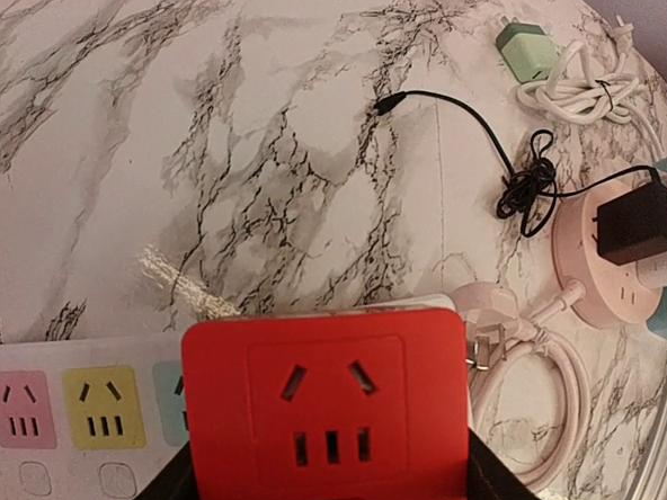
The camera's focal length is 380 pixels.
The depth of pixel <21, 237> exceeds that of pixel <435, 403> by 7 centimetres.
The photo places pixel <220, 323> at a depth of 7 centimetres.
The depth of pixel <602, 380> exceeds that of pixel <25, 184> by 5 centimetres.
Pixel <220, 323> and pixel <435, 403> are 5 centimetres apart.
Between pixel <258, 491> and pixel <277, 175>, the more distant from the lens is pixel <277, 175>.
